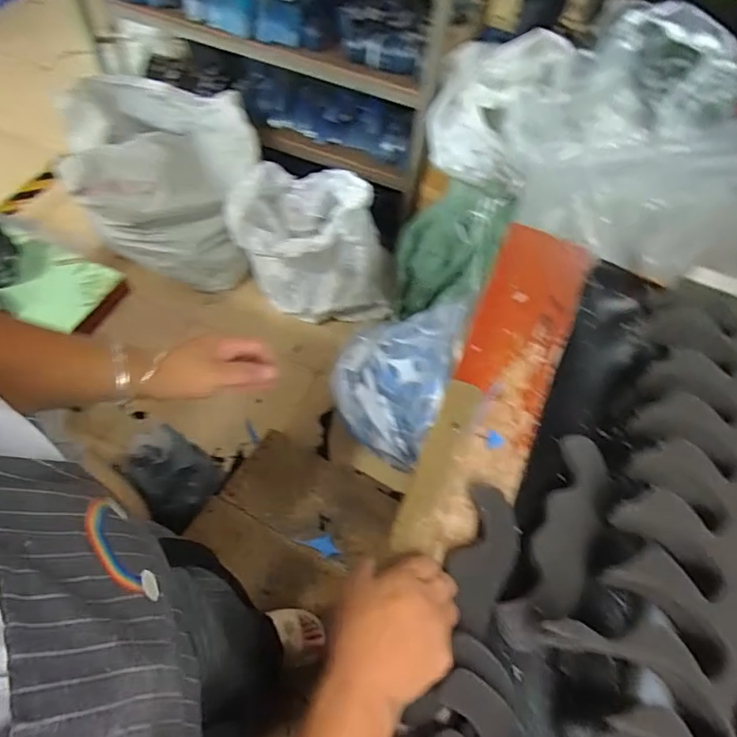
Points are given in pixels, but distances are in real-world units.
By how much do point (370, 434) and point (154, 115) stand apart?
111.3cm

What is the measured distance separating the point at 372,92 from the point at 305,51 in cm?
20.3

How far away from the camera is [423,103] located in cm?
144.9

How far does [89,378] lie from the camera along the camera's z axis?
17.76 inches

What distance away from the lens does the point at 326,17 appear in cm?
146.8

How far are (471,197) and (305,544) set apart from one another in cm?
102.5

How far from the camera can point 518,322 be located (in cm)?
64.8

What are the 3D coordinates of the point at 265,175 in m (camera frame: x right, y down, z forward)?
(-0.307, -0.575, 1.549)

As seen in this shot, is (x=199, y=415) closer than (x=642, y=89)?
No

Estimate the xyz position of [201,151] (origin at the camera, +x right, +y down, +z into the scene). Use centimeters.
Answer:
(-48.8, -63.4, 152.1)

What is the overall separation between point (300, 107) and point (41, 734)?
67.37 inches

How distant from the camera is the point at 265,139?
167.1 cm

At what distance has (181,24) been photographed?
1.34 metres

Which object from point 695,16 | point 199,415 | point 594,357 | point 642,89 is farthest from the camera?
point 199,415

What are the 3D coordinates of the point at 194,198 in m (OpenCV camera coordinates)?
(-0.517, -0.505, 1.551)

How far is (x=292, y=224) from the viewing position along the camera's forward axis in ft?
5.59

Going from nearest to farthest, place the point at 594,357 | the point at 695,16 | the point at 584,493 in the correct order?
1. the point at 584,493
2. the point at 594,357
3. the point at 695,16

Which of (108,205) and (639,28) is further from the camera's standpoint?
(108,205)

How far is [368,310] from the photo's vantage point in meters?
1.83

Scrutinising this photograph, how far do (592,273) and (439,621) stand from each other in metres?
0.50

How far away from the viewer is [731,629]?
399 millimetres

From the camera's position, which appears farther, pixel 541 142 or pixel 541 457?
pixel 541 142

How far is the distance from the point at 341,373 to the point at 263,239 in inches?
18.23
